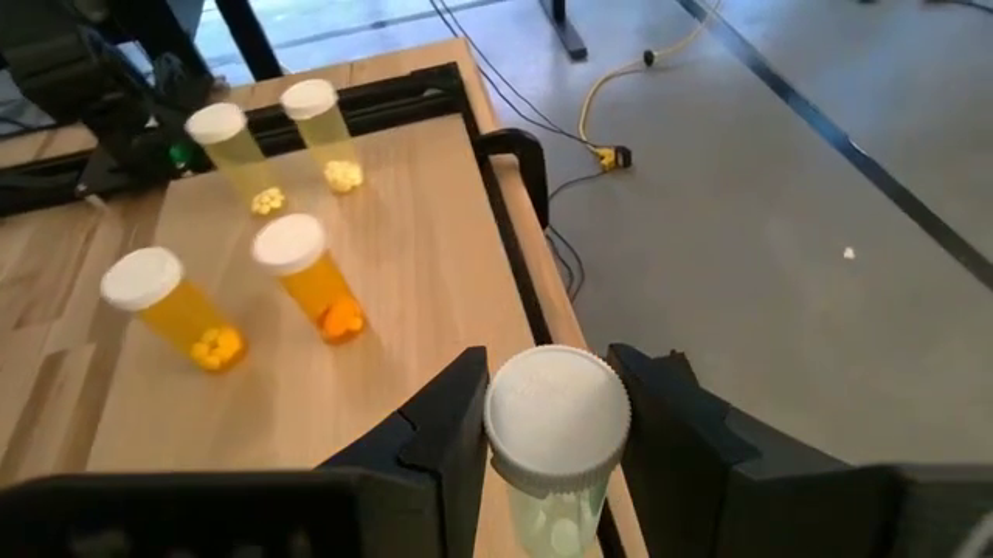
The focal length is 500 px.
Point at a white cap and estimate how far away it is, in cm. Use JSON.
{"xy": [556, 413], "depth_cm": 9.0}
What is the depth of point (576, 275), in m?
1.500
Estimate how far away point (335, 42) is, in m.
2.618
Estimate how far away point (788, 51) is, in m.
2.103
